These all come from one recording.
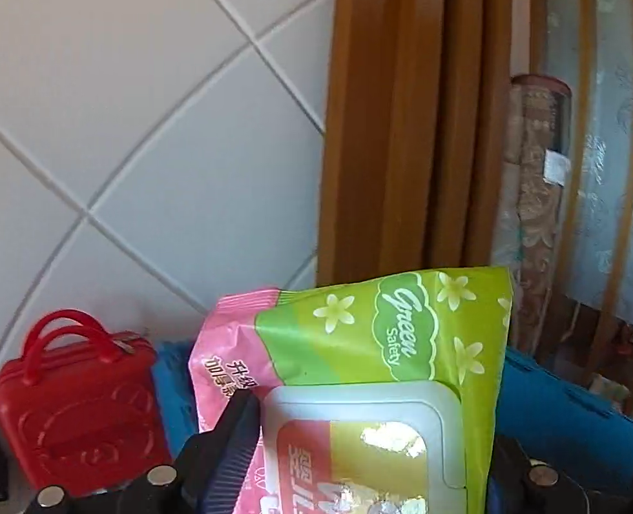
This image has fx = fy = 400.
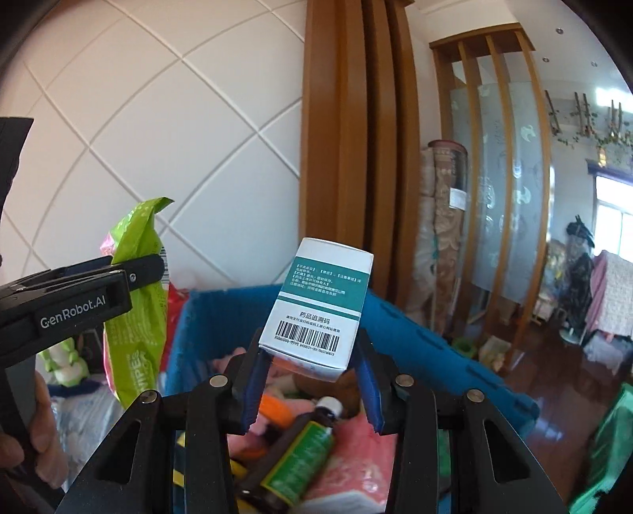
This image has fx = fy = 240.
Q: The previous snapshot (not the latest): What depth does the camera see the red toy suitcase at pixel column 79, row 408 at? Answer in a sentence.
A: Measured from the camera, the red toy suitcase at pixel column 79, row 408 is 46.4 cm away.
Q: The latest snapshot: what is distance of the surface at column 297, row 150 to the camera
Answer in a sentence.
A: In camera coordinates, the surface at column 297, row 150 has a depth of 76.7 cm.
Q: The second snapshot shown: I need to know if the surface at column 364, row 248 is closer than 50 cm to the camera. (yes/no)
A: no
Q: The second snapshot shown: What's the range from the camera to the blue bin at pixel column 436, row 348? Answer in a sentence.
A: From the lens, the blue bin at pixel column 436, row 348 is about 33.3 cm away.
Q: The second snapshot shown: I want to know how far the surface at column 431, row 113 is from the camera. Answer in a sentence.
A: The surface at column 431, row 113 has a depth from the camera of 99.8 cm.
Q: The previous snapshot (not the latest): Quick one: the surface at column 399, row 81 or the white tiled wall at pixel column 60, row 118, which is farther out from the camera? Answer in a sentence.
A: From the camera's viewpoint, the farther of the white tiled wall at pixel column 60, row 118 and the surface at column 399, row 81 is the surface at column 399, row 81.
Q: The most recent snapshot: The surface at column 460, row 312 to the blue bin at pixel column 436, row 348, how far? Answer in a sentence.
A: The straight-line distance between the surface at column 460, row 312 and the blue bin at pixel column 436, row 348 is 109.3 cm.
